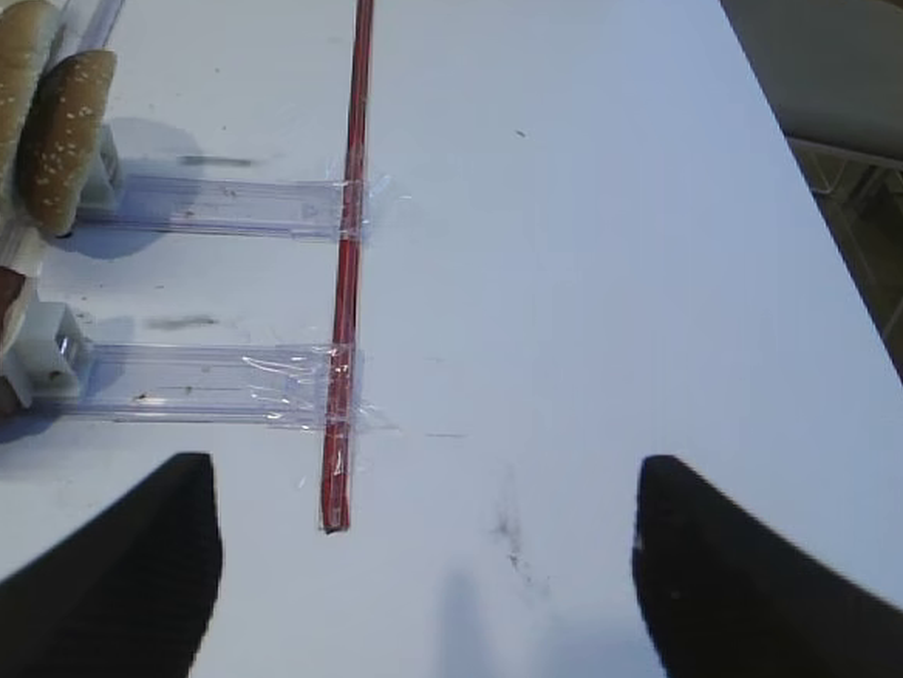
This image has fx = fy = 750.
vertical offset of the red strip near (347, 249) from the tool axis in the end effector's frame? Move 4.3 cm down.
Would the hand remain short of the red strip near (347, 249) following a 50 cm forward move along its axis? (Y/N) N
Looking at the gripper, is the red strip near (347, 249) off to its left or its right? The answer is left.
